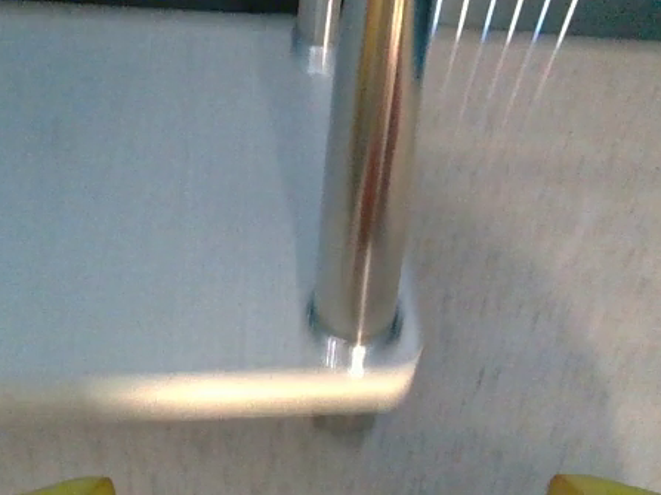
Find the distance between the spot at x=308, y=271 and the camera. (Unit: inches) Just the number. 7.5
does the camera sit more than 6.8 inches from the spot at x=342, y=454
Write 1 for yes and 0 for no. 1
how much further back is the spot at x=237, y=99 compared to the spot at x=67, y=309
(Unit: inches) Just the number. 2.8
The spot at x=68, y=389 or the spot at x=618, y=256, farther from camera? spot at x=618, y=256
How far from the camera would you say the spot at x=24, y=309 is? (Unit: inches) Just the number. 6.9
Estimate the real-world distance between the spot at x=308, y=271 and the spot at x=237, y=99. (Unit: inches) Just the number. 3.8
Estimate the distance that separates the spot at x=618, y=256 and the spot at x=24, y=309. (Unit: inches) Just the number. 10.5
